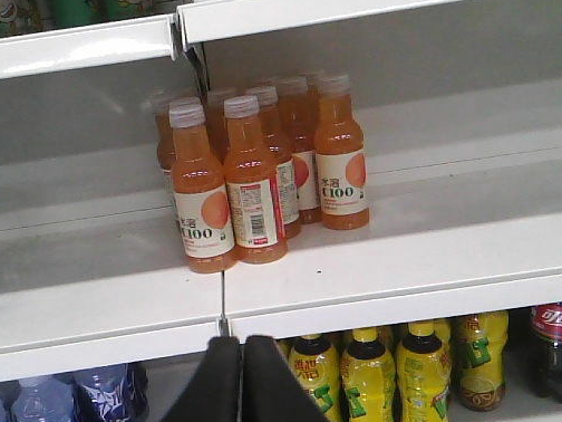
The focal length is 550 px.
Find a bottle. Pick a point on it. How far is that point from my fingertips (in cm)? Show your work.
Where the fingertips would meet: pixel (241, 376), depth ≈ 12.0 cm
Bottle: pixel (338, 135), depth ≈ 69.3 cm
Forward = object depth - fingertip depth = 69.3 - 12.0 = 57.3 cm
Right of the fingertips ≈ 12.2 cm
Down from the fingertips ≈ -15.9 cm
Total distance = sqrt(forward^2 + right^2 + down^2) = sqrt(57.3^2 + 12.2^2 + (-15.9)^2) = 60.7 cm
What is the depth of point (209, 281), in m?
0.651
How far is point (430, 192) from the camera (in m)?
0.812
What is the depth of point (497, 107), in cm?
83.9
